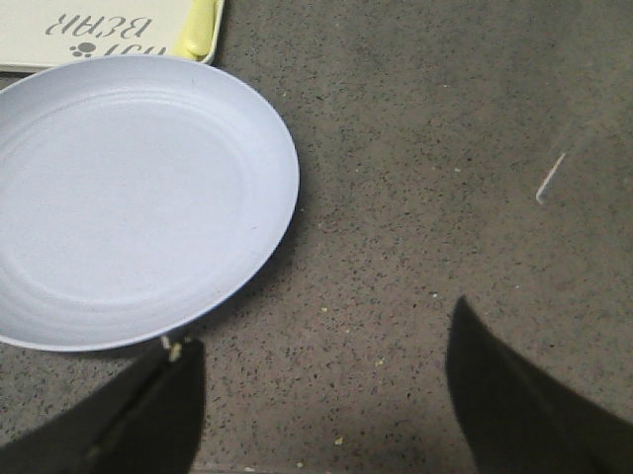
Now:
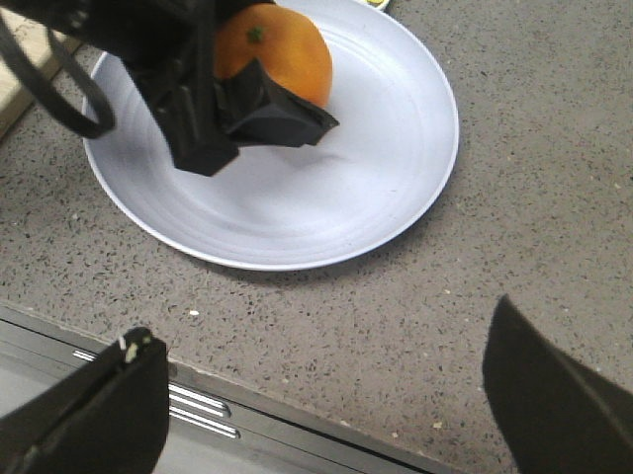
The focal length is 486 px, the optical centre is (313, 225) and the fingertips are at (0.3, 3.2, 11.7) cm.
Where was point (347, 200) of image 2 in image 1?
[211, 250]
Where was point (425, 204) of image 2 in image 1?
[281, 233]
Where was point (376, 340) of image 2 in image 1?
[265, 377]
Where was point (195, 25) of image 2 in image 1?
out of view
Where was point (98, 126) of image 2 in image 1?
out of view
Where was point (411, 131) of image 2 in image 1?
[259, 168]
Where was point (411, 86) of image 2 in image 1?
[250, 125]
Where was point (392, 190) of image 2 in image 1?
[251, 228]
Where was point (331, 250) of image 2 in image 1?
[201, 302]
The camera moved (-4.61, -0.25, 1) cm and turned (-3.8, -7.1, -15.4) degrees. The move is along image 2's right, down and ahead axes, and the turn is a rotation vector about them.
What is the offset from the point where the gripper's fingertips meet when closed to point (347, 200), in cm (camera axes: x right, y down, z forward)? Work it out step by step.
Same point in image 1: (211, 250)
Lens distortion: small
Corrected for the turn = (211, 250) rotated by (3.8, 7.1, 15.4) degrees = (273, 198)
Shift in x = 273 - 347 = -74 px
Pixels from centre = 273 - 313 = -40 px
Depth = (focal length × move right - pixels from centre × move ahead) / shift = (486 × (-4.61) - (-40) × 1) / (-74) = (-2240.46 - (-40)) / (-74) = -2200.46 / (-74) = 29.7 cm
Right of the camera = (x - centre x) × depth / focal length = (347 - 313) × 29.7 / 486 = 2.1 cm
Down from the camera = (y - centre y) × depth / focal length = (200 - 225) × 29.7 / 486 = -1.5 cm
Offset = (right, down, depth) - fingertips = (2.1, -1.5, 29.7) - (0.3, 3.2, 11.7) = (1.8, -4.7, 18.0) cm
Would the fingertips close on that exact spot? no
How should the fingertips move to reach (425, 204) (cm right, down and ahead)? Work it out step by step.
Same point in image 1: (281, 233)
Lens distortion: small
Corrected for the turn = (281, 233) rotated by (3.8, 7.1, 15.4) degrees = (344, 200)
Shift in x = 344 - 425 = -81 px
Pixels from centre = 344 - 313 = 31 px
Depth = (focal length × move right - pixels from centre × move ahead) / shift = (486 × (-4.61) - 31 × 1) / (-81) = (-2240.46 - 31) / (-81) = -2271.46 / (-81) = 28.0 cm
Right of the camera = (x - centre x) × depth / focal length = (425 - 313) × 28.0 / 486 = 6.5 cm
Down from the camera = (y - centre y) × depth / focal length = (204 - 225) × 28.0 / 486 = -1.2 cm
Offset = (right, down, depth) - fingertips = (6.5, -1.2, 28.0) - (0.3, 3.2, 11.7) = (6.2, -4.4, 16.3) cm
Would the fingertips close on that exact spot? no
